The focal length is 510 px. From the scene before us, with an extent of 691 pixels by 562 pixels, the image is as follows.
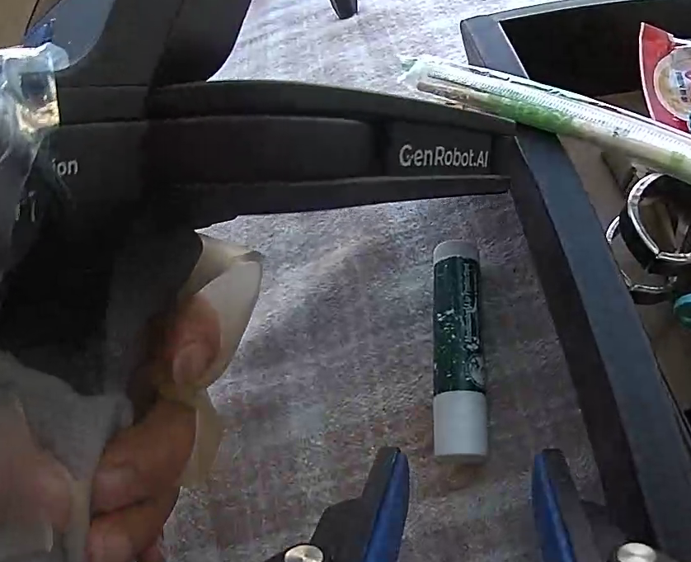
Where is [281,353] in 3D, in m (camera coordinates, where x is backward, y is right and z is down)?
(-0.180, -0.023, 0.025)

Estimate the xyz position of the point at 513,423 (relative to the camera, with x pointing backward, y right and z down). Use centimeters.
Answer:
(-13.7, 4.8, 4.2)

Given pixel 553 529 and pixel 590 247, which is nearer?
pixel 553 529

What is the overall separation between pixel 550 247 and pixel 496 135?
0.111 ft

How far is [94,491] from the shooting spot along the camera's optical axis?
0.315 feet

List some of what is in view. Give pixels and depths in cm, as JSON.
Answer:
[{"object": "glue stick", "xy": [460, 350], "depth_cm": 14.0}]

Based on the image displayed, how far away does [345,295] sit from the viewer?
0.182 m

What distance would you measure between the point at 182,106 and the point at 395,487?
85 millimetres

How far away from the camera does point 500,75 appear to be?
136 mm

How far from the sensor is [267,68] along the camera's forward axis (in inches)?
11.42

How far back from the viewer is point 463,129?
4.07 inches

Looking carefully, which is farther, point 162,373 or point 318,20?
point 318,20

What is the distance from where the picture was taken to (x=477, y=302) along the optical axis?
0.150 metres

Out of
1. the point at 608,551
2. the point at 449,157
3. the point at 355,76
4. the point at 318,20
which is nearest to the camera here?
the point at 608,551

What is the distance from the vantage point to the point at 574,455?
0.126 m

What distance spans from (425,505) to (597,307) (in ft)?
0.255

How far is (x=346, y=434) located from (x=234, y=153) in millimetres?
104

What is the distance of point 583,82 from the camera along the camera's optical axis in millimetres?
180
